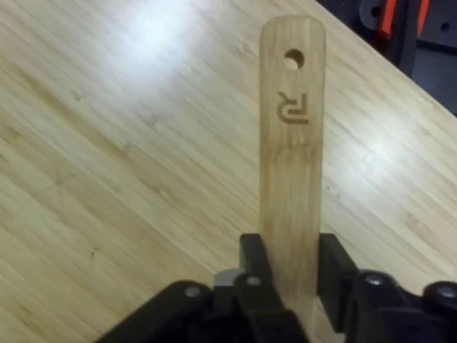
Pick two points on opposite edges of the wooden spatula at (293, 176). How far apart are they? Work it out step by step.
Real size ≈ 2.2 cm
Endpoints: (260, 176), (321, 176)
Size in the image = 321 − 260 = 61 px
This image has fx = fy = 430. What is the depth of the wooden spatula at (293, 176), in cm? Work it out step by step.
Distance from the camera = focal length × real size ÷ size in the image = 430 × 2.2 ÷ 61 = 15.5 cm
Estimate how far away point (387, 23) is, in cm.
29.3
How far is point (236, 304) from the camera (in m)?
0.122
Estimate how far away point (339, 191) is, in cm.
24.4
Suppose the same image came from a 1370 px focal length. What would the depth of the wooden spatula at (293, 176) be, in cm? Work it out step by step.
Distance from the camera = focal length × real size ÷ size in the image = 1370 × 2.2 ÷ 61 = 49.4 cm
